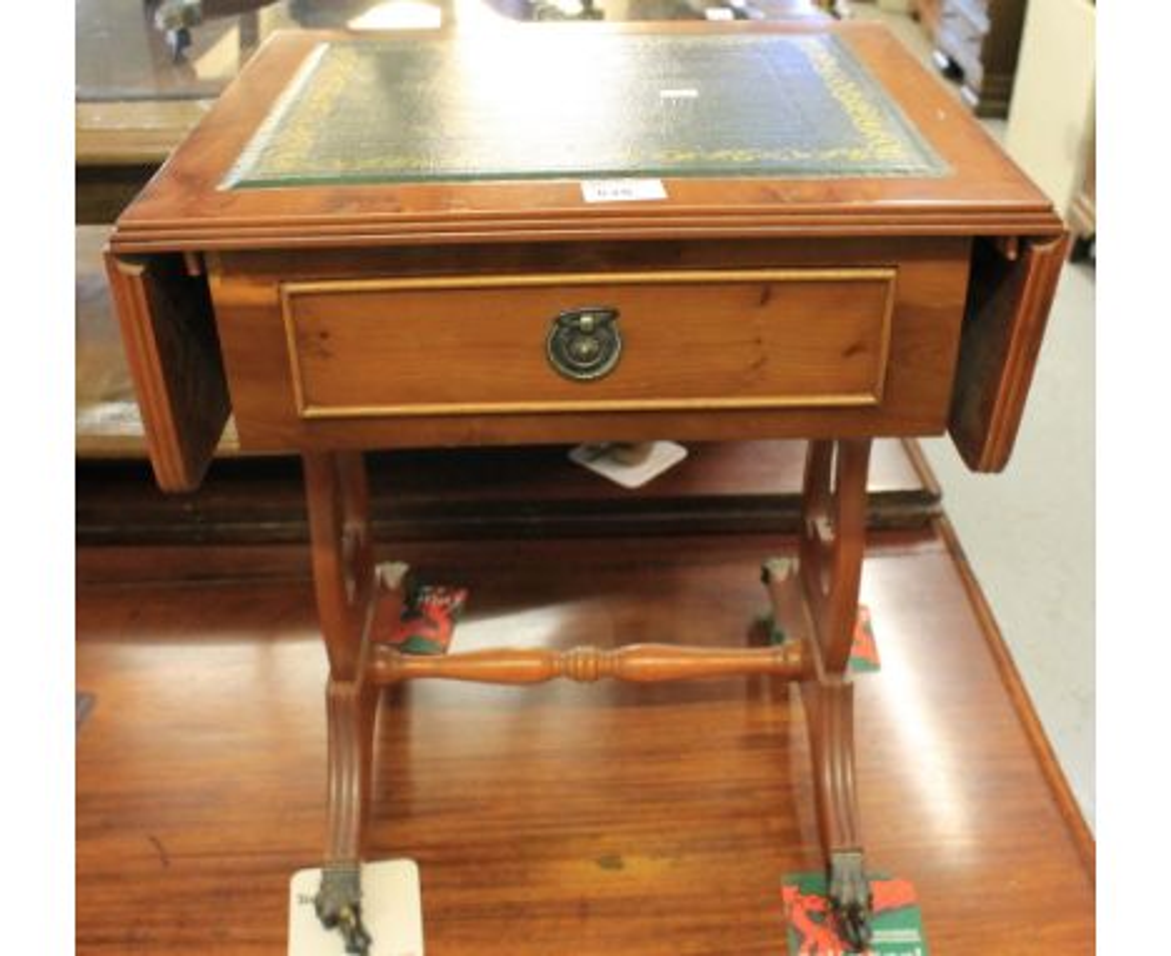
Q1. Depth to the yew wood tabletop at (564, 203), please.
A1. 2.8 feet

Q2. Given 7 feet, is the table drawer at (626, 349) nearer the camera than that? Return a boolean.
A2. True

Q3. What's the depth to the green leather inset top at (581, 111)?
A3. 3.2 feet

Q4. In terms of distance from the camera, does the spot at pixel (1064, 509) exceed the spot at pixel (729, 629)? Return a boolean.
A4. True

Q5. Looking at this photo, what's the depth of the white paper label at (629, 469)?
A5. 4.7 feet

